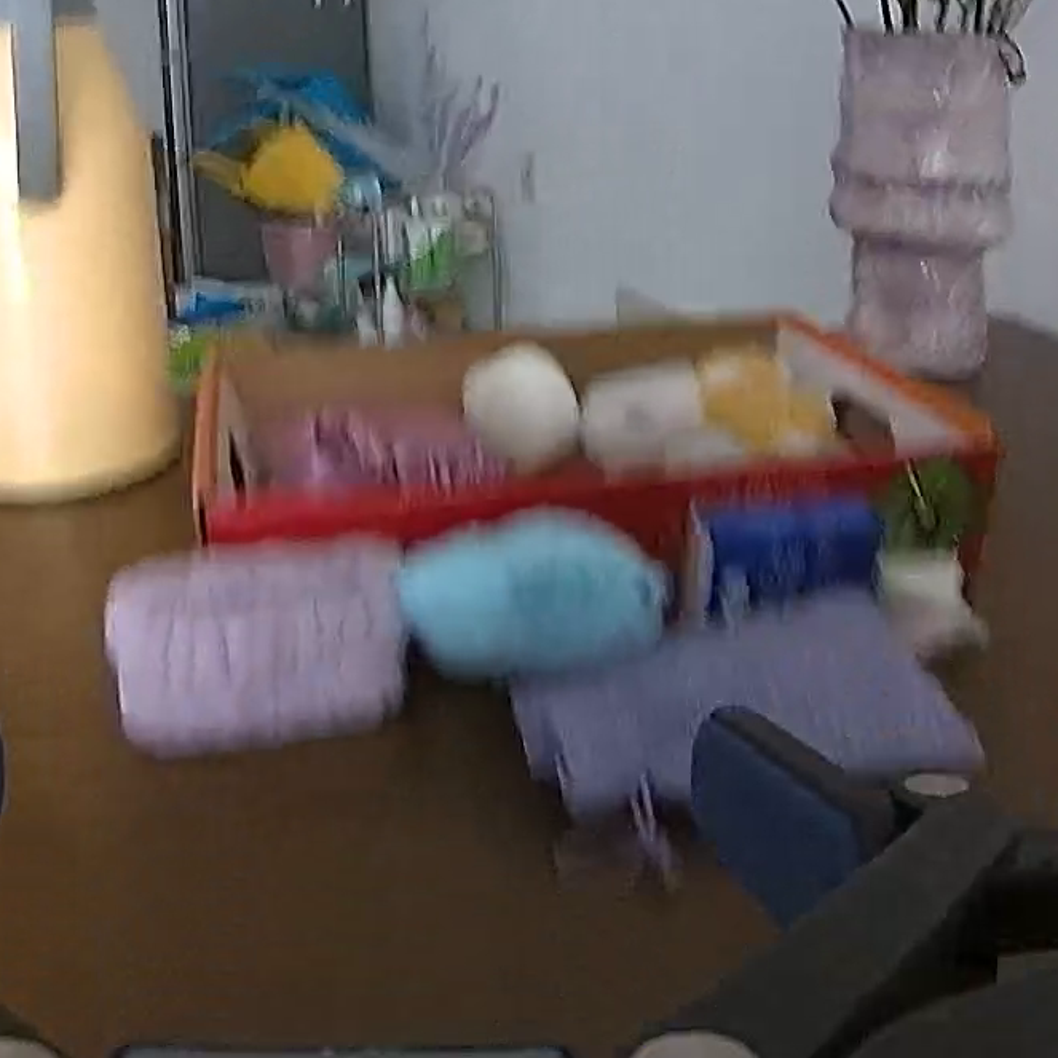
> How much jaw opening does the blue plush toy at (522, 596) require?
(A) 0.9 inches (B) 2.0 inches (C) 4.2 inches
(B)
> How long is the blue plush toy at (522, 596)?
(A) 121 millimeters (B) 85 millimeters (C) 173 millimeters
(B)
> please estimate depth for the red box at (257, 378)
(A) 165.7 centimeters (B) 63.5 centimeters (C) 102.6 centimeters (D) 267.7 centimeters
(B)
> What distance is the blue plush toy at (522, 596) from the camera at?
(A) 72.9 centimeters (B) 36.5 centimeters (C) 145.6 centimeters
(B)
